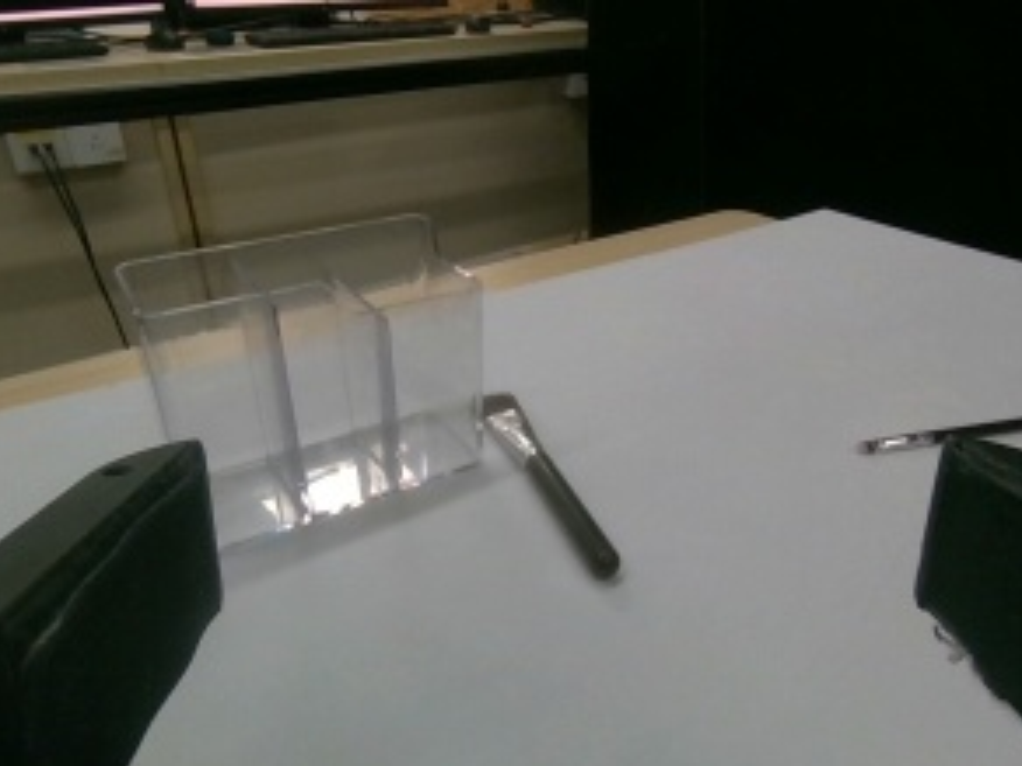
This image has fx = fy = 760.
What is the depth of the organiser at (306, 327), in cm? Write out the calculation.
Physical span ≈ 12.3 cm
Edges: (162, 410), (480, 312)
Apparent span = √((480 − 162)² + (410 − 312)²) = 333 px
Depth = focal length × physical span / apparent span = 760 × 12.3 / 333 = 28.1 cm
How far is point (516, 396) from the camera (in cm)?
39.8
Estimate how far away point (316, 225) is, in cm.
159.3
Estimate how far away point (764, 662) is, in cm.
24.4
